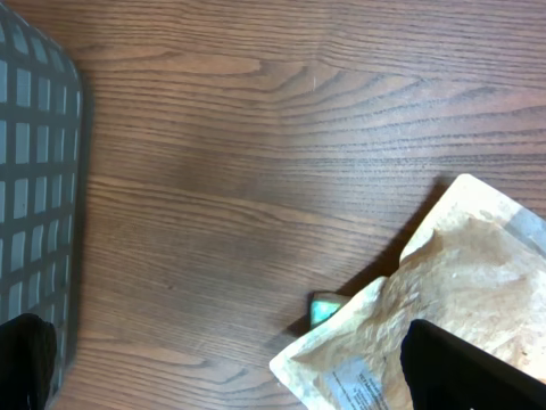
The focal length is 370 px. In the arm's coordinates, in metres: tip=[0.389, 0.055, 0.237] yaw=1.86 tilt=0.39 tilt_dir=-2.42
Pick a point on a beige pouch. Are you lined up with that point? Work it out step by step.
Beige pouch: at (481, 283)
Where the gripper would land: (269, 217)
Offset right in the image ≈ 0.142 m
Offset up in the image ≈ -0.029 m
Image right, in the arm's axes = (cos(yaw), sin(yaw)) = (cos(1.86), sin(1.86)) = (-0.285, 0.958)
Image up, in the arm's axes = (-sin(yaw), cos(yaw)) = (-0.958, -0.285)
Move = offset right · image right + offset up · image up = 0.142 · (-0.285, 0.958) + (-0.029) · (-0.958, -0.285) = (-0.013, 0.144) m
New position = tip + move = (0.389, 0.055) + (-0.013, 0.144) = (0.376, 0.199) m
Distance to move = √((-0.013)² + 0.144²) = 0.145 m
Lined up (within 0.02 m)? 0.145 ≥ 0.02, so no
